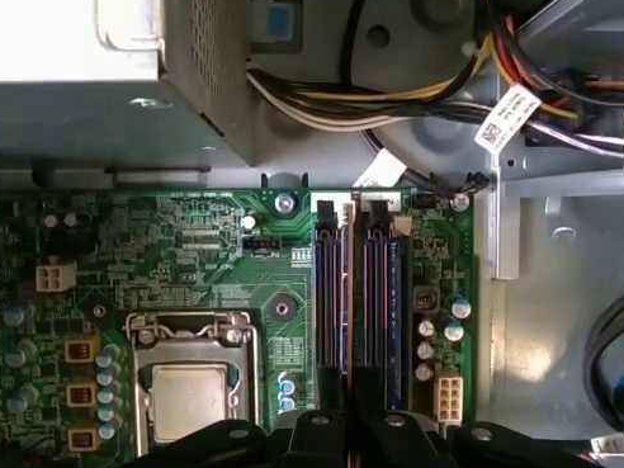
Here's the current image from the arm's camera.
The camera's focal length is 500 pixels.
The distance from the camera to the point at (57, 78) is 2.4 in.
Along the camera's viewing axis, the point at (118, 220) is 8.0 in out.
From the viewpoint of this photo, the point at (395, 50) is 8.4 in away.
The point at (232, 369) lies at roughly 8.1 in from the camera.
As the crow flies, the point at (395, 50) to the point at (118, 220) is 5.4 in.
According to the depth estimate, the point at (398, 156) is 8.5 in from the camera.
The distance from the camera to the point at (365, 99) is 8.1 in.
